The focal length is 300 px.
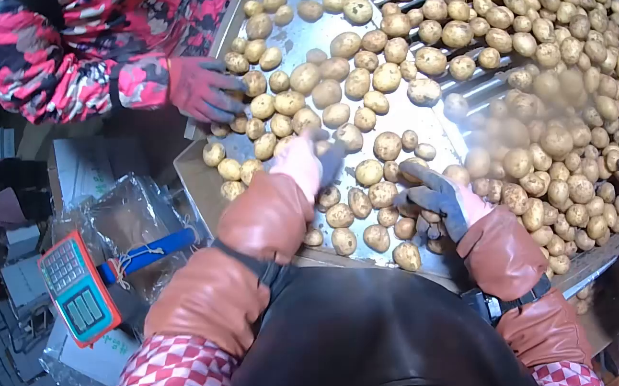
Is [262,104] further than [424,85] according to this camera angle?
Yes

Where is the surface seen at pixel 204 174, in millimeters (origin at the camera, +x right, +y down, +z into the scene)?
(-298, -57, 803)

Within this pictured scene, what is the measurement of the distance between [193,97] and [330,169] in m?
0.271

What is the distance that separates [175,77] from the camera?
0.437 meters

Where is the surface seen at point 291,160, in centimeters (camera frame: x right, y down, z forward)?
(-2.5, -4.7, 41.9)

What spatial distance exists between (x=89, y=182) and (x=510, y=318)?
1.590 metres

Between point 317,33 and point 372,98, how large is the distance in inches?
7.30

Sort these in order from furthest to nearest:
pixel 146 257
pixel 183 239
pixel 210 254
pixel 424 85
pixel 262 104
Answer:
pixel 183 239, pixel 146 257, pixel 262 104, pixel 424 85, pixel 210 254

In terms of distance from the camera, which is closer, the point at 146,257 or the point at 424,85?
the point at 424,85

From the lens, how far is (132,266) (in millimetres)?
708

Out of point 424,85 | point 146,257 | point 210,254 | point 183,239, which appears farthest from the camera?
point 183,239

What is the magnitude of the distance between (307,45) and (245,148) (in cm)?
24.1

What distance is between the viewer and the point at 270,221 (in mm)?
359

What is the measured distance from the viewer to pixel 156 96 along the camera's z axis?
0.428 meters

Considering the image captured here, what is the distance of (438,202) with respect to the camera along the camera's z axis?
36.3cm

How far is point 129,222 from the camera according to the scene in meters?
0.971

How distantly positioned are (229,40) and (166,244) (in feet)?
2.123

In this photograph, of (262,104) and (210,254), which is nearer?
(210,254)

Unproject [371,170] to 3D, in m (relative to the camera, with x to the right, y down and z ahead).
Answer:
(0.104, -0.039, 0.491)

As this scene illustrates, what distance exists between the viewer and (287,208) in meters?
0.361

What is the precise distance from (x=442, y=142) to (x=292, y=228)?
1.041ft

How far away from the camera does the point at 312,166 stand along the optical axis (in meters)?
0.411

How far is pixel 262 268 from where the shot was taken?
1.182 ft
